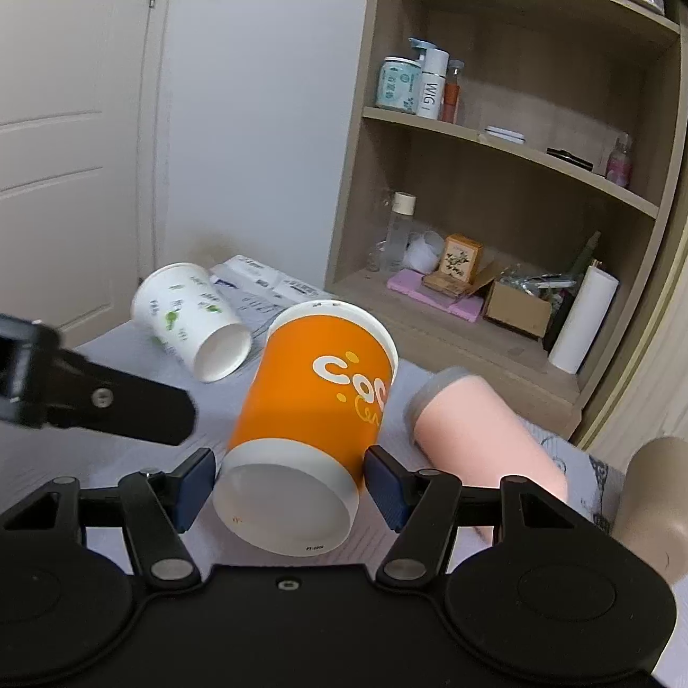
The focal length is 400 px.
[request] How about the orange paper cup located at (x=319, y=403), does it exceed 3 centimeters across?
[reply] Yes
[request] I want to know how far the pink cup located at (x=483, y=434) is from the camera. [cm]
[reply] 20.4 centimeters
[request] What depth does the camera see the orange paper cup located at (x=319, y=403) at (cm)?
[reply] 13.1 centimeters
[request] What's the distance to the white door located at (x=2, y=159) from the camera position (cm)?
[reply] 71.9 centimeters
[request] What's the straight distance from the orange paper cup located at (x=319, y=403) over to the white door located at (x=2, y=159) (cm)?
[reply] 110.0 centimeters
